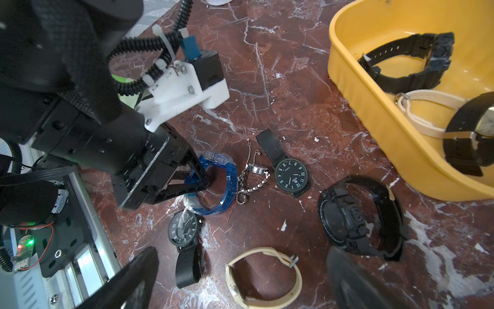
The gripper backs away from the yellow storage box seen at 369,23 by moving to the left.
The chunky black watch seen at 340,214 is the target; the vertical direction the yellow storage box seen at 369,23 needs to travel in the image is down.
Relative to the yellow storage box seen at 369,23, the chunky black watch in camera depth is closer.
